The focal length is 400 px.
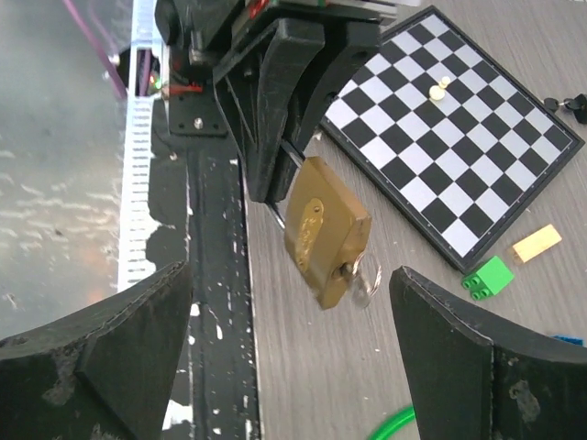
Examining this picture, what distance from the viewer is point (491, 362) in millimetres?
69

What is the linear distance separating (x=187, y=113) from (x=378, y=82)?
0.26 m

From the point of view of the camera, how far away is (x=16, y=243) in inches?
15.38

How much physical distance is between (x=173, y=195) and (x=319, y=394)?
26.0cm

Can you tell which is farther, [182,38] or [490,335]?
[182,38]

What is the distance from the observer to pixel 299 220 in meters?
0.21

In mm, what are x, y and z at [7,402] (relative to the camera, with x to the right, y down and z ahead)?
(-42, 27, 57)

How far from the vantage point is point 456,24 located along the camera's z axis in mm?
649

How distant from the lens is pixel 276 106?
209mm

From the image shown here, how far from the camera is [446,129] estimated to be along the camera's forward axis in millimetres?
528

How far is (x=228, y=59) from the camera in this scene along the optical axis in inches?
8.63

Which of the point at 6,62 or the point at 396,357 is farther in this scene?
the point at 6,62

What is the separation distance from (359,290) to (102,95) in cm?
41.9

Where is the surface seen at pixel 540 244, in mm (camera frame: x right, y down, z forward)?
(312, 31, 493)

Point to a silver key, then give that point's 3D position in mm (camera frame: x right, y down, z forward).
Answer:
(359, 278), at (33, 29, 198)

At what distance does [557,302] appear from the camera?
18.93 inches

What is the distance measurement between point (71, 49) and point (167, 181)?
0.22 m

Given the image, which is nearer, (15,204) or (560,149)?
(15,204)
